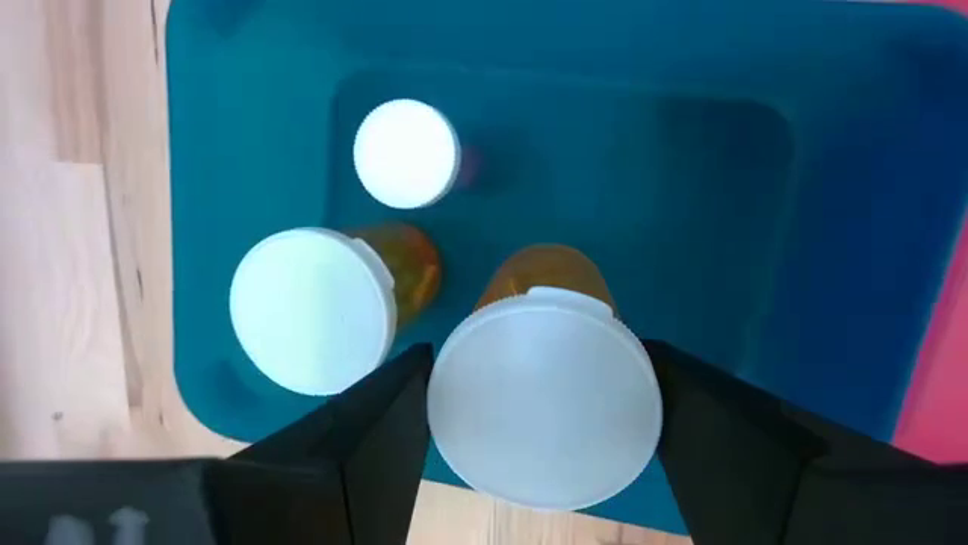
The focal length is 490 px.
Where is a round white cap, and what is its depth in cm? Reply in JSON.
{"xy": [404, 146], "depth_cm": 11.9}
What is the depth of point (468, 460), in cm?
9.5
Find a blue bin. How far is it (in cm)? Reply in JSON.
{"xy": [717, 141], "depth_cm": 16.5}
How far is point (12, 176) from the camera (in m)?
0.22
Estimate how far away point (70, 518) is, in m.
0.04
